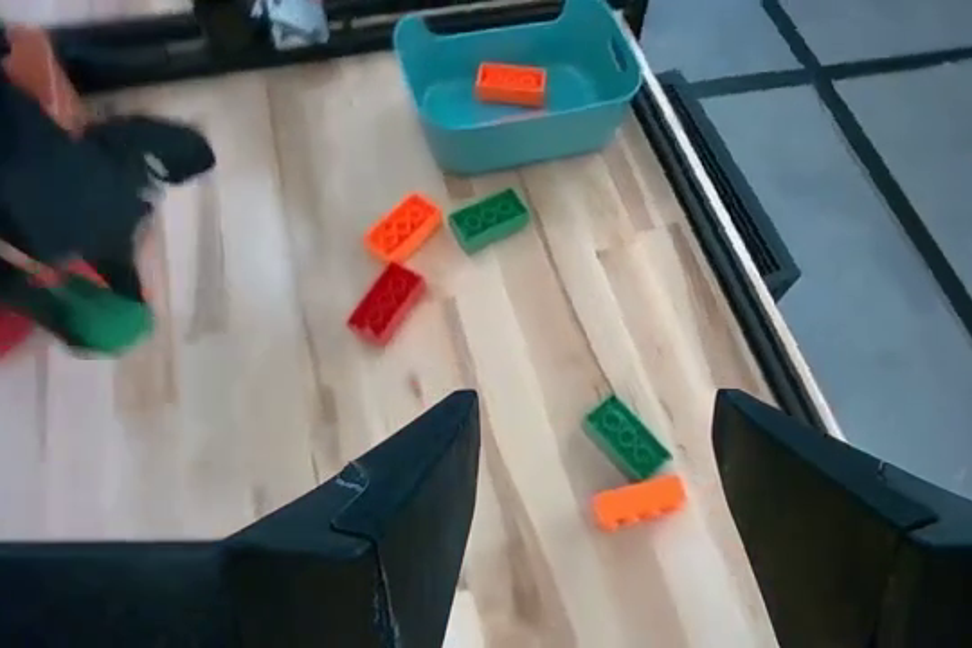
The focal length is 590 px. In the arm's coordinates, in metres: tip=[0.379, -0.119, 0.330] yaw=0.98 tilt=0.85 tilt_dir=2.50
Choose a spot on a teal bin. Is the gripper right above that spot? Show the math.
Teal bin: at (483, 135)
Where the gripper would land: (542, 575)
Gap right in the picture ≈ -0.058 m
Gap up in the picture ≈ 0.331 m
Picture right, in the arm's axes = (cos(yaw), sin(yaw)) = (cos(0.98), sin(0.98)) = (0.557, 0.830)
Picture up, in the arm's axes = (-sin(yaw), cos(yaw)) = (-0.830, 0.557)
Move = gap right × picture right + gap up × picture up = -0.058 × (0.557, 0.830) + 0.331 × (-0.830, 0.557) = (-0.307, 0.136) m
Goal = tip + move = (0.379, -0.119) + (-0.307, 0.136) = (0.072, 0.017) m
Length of the move = √((-0.307)² + 0.136²) = 0.336 m
Lined up (within 0.02 m)? 0.336 ≥ 0.02, so no
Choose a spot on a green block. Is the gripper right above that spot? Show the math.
Green block: at (620, 434)
Where the gripper would land: (542, 575)
Gap right in the picture ≈ 0.055 m
Gap up in the picture ≈ 0.096 m
Picture right, in the arm's axes = (cos(yaw), sin(yaw)) = (cos(0.98), sin(0.98)) = (0.557, 0.830)
Picture up, in the arm's axes = (-sin(yaw), cos(yaw)) = (-0.830, 0.557)
Move = gap right × picture right + gap up × picture up = 0.055 × (0.557, 0.830) + 0.096 × (-0.830, 0.557) = (-0.049, 0.099) m
Goal = tip + move = (0.379, -0.119) + (-0.049, 0.099) = (0.330, -0.020) m
Length of the move = √((-0.049)² + 0.099²) = 0.110 m
Lined up (within 0.02 m)? 0.110 ≥ 0.02, so no
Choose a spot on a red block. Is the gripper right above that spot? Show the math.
Red block: at (396, 290)
Where the gripper would land: (542, 575)
Gap right in the picture ≈ -0.121 m
Gap up in the picture ≈ 0.204 m
Picture right, in the arm's axes = (cos(yaw), sin(yaw)) = (cos(0.98), sin(0.98)) = (0.557, 0.830)
Picture up, in the arm's axes = (-sin(yaw), cos(yaw)) = (-0.830, 0.557)
Move = gap right × picture right + gap up × picture up = -0.121 × (0.557, 0.830) + 0.204 × (-0.830, 0.557) = (-0.237, 0.013) m
Goal = tip + move = (0.379, -0.119) + (-0.237, 0.013) = (0.142, -0.106) m
Length of the move = √((-0.237)² + 0.013²) = 0.237 m
Lined up (within 0.02 m)? 0.237 ≥ 0.02, so no
